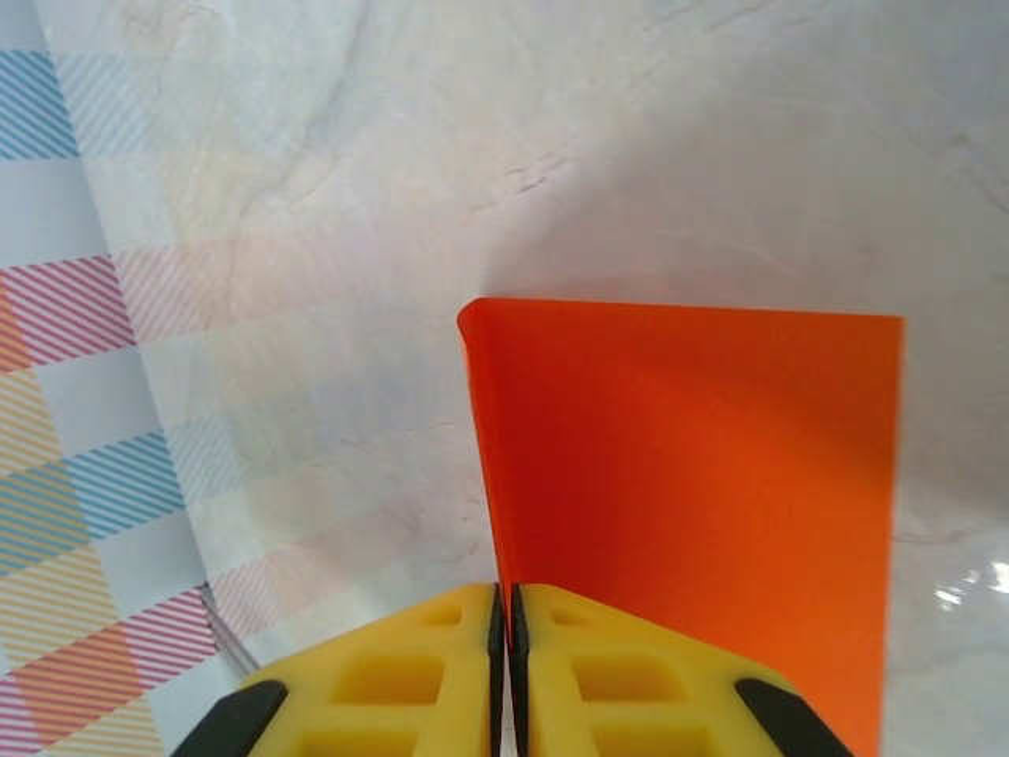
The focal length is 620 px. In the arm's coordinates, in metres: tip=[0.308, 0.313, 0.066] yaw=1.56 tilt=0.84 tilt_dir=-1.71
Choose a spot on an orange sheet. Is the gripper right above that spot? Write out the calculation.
Orange sheet: pixel (688, 461)
Where the gripper would land: (700, 488)
Gap right in the image: about -0.003 m
Gap up in the image: about 0.004 m
Image right, in the arm's axes = (cos(yaw), sin(yaw)) = (cos(1.56), sin(1.56)) = (0.011, 1.000)
Image up, in the arm's axes = (-sin(yaw), cos(yaw)) = (-1.000, 0.011)
Move = gap right * image right + gap up * image up = -0.003 * (0.011, 1.000) + 0.004 * (-1.000, 0.011) = (-0.004, -0.003) m
New position = tip + move = (0.308, 0.313) + (-0.004, -0.003) = (0.304, 0.310) m
Length of the move = sqrt((-0.004)^2 + (-0.003)^2) = 0.005 m
Lined up (within 0.02 m)? 0.005 < 0.02, so yes
